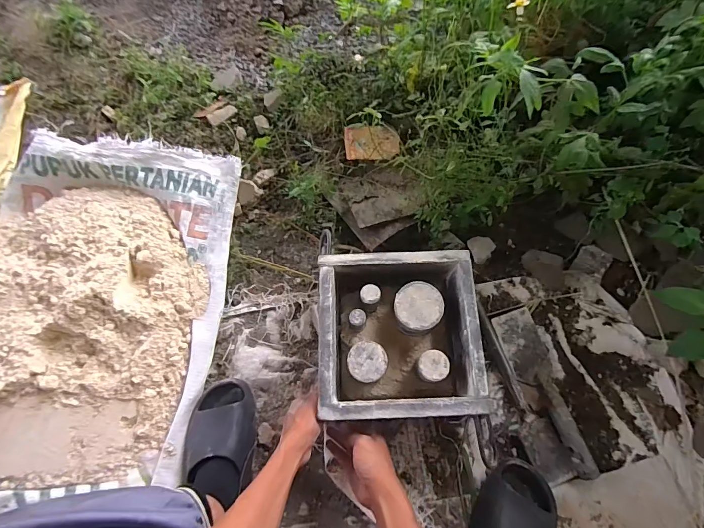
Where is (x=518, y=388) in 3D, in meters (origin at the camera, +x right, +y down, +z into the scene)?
(0.281, 0.209, 0.618)

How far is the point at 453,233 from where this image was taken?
72.9 cm

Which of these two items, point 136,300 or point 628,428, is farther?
point 136,300

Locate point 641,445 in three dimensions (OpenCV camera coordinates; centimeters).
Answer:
(46.4, 28.9, 57.9)

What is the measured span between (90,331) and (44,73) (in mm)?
708

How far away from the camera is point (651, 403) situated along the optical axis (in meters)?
0.598

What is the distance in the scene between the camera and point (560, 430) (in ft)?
1.922

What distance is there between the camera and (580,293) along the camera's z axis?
66.2cm

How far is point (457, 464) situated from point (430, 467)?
0.043 meters

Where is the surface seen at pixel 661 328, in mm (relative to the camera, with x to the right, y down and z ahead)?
(497, 103, 576)

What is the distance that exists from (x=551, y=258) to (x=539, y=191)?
12.9cm

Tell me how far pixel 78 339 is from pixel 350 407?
1.644 feet

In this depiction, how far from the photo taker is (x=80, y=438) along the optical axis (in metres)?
0.627

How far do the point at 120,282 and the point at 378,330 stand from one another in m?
0.476

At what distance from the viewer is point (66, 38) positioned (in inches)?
37.43

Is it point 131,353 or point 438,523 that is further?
point 131,353

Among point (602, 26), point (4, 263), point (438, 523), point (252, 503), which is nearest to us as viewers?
point (252, 503)

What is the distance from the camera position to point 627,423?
0.593 meters

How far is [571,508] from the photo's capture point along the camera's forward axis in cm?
55.9

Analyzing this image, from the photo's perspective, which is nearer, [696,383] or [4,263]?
[696,383]

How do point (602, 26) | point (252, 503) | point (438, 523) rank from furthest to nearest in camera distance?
1. point (602, 26)
2. point (438, 523)
3. point (252, 503)

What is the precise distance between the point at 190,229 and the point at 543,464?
75.5 centimetres

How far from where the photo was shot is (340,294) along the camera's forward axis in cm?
66.3
